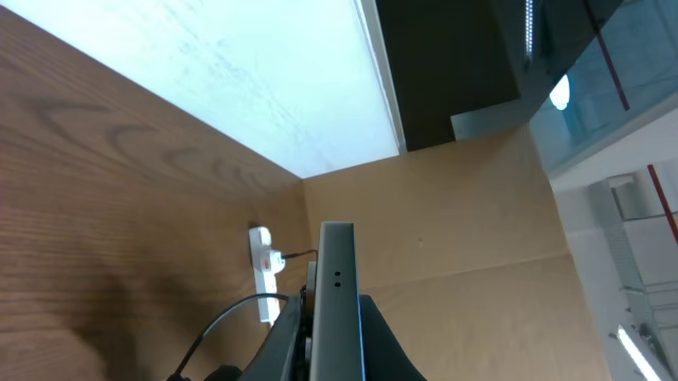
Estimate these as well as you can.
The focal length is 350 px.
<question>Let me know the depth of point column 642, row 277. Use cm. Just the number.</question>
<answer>279.3</answer>
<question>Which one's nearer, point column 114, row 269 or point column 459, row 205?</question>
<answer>point column 114, row 269</answer>
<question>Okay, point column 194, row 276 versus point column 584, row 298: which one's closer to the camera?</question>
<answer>point column 194, row 276</answer>
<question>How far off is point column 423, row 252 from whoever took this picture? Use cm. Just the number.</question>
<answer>107.7</answer>
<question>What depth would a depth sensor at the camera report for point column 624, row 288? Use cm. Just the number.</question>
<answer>291.7</answer>
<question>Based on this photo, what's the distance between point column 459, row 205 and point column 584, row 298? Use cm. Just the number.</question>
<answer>41.2</answer>
